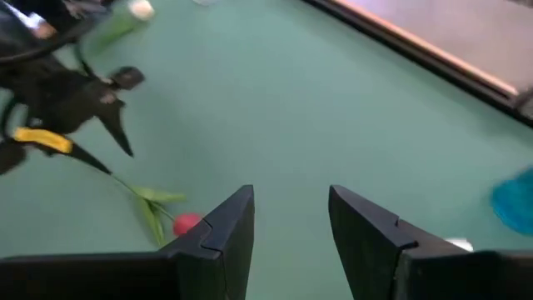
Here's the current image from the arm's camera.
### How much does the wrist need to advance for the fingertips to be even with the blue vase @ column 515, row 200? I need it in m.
~0.147 m

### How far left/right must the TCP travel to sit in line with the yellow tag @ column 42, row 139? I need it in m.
0.256 m to the left

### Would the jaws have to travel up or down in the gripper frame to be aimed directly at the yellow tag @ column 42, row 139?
down

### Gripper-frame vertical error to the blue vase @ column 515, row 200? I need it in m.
0.090 m down

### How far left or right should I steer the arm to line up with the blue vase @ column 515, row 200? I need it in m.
0.240 m to the right

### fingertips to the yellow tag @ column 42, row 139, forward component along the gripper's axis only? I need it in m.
~0.175 m

